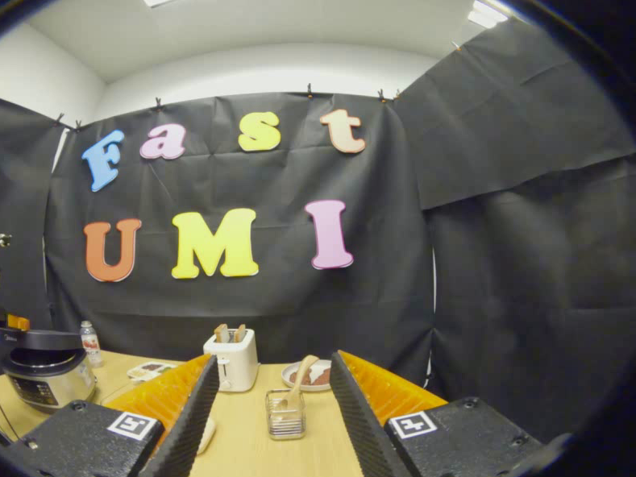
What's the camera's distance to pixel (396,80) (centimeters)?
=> 140.0 centimeters.
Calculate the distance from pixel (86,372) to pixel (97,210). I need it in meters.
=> Straight line: 0.819 meters.
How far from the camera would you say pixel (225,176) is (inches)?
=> The camera is 41.2 inches from pixel (225,176).
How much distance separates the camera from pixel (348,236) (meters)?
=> It's 1.040 meters away.
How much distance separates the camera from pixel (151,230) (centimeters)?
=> Its depth is about 90.9 centimeters.
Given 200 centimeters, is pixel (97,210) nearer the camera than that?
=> Yes.
